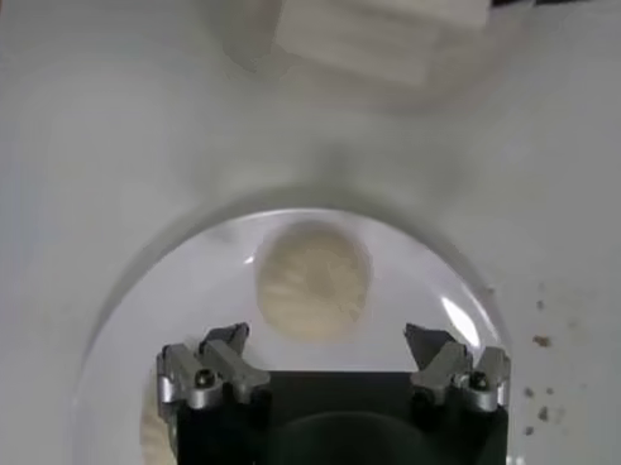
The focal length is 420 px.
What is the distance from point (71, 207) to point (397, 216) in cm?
25.4

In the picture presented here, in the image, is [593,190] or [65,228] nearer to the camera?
[65,228]

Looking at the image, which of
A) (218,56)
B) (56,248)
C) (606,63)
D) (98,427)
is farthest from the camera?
(606,63)

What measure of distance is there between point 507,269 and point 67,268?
0.34m

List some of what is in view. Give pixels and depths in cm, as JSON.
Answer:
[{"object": "bun", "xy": [313, 278], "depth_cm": 28.3}]

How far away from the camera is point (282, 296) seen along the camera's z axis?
0.930 ft

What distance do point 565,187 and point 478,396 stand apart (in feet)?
0.92

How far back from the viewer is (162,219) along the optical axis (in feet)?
1.06

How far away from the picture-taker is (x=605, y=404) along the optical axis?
0.34 metres

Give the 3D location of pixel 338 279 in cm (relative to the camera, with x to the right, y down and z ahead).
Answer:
(1.9, 3.3, 28.8)

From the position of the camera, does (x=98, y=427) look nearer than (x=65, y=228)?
Yes

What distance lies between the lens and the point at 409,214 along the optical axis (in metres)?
0.34

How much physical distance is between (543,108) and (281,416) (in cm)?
35.5

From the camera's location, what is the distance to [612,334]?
1.131 ft

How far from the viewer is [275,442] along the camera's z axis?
127 mm

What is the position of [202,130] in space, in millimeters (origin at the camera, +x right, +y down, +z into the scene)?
(-86, -81, 335)

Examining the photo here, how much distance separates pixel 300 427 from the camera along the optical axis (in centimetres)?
13.5

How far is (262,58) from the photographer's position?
0.35m
